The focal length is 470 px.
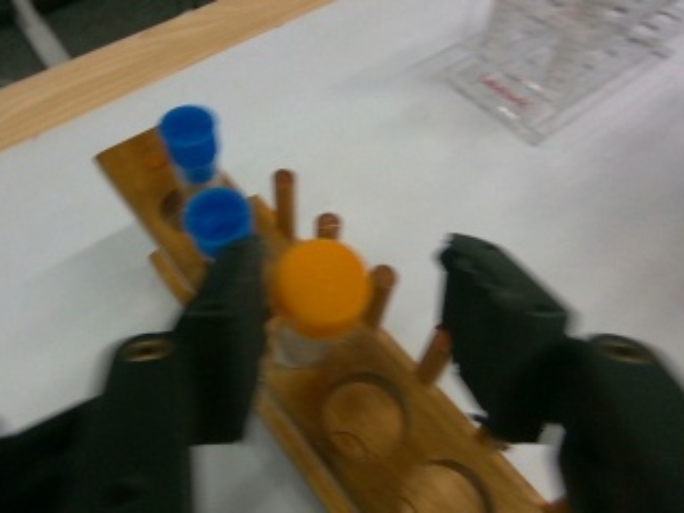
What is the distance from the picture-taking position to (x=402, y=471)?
117 millimetres

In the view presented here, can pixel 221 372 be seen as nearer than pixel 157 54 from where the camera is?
Yes

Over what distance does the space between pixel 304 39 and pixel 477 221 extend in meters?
0.203

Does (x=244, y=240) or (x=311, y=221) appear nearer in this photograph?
(x=244, y=240)

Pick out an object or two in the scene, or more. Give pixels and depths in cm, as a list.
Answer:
- orange-capped tube (321, 287): 9.9 cm

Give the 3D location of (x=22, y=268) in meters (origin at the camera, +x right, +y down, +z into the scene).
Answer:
(-0.173, 0.006, 0.239)

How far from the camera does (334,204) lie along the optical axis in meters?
0.272

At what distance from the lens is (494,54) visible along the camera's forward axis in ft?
0.978

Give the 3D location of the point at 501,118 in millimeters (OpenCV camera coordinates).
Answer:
(105, -91, 314)

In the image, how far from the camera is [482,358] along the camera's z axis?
8.4 centimetres

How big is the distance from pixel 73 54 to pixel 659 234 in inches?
61.08

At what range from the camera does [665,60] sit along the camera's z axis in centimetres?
35.9

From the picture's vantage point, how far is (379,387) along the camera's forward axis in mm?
130

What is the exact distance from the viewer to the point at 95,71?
0.360 metres

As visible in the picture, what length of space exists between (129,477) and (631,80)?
40.5 cm

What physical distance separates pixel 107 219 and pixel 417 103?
21.4 cm

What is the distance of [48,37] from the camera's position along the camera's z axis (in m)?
1.311
